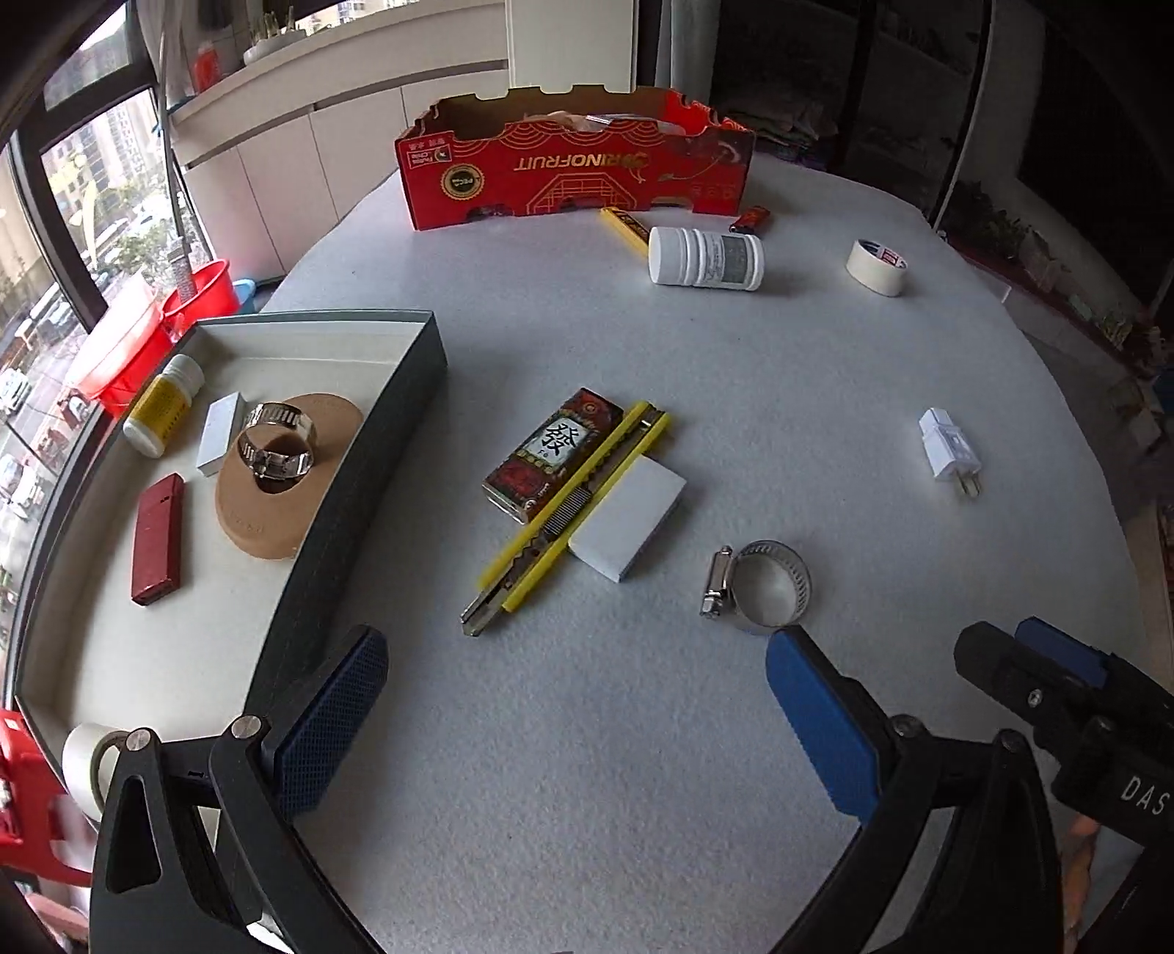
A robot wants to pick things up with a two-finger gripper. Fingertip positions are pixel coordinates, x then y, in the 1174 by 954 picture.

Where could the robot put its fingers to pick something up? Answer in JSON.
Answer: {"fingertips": [[725, 680], [775, 503]]}

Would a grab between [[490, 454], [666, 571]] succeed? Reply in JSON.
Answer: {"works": true}

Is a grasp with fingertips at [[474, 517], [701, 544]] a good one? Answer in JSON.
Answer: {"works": false, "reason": "slips"}

